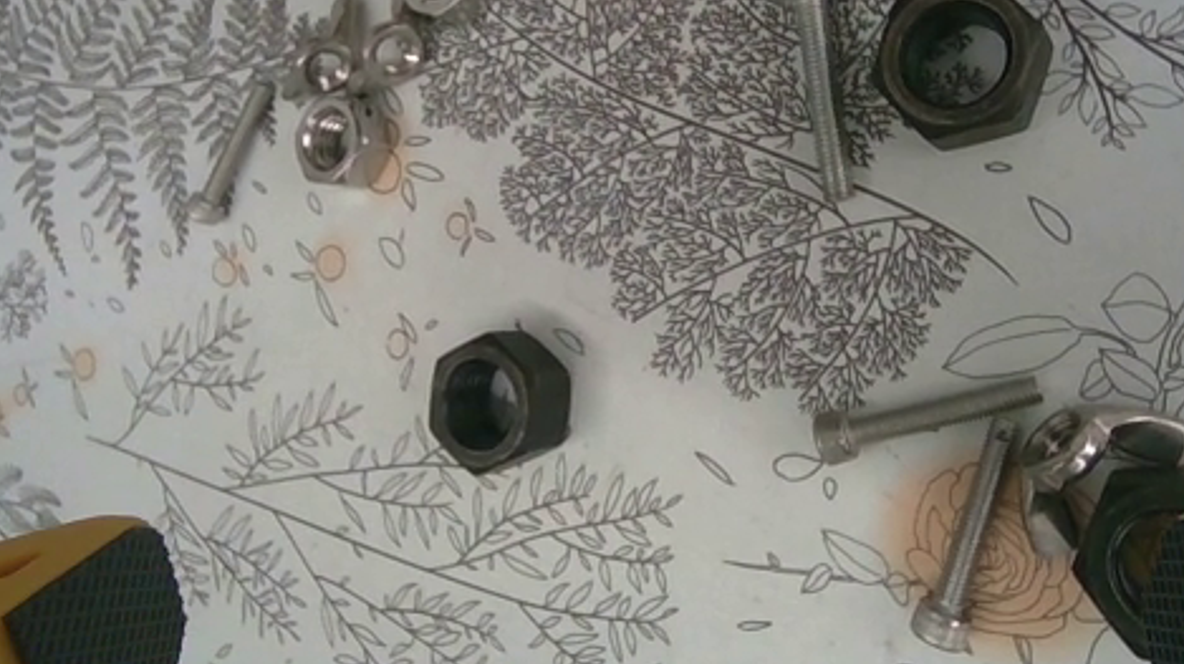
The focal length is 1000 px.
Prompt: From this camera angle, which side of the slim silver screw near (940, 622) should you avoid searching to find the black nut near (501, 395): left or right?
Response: Right.

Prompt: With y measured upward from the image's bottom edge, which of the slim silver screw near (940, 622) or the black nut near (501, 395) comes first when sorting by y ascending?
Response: The slim silver screw.

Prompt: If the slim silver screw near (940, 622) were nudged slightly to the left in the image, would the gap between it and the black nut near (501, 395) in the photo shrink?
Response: Yes.

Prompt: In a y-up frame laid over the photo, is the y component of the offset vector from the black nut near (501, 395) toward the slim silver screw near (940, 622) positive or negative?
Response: Negative.

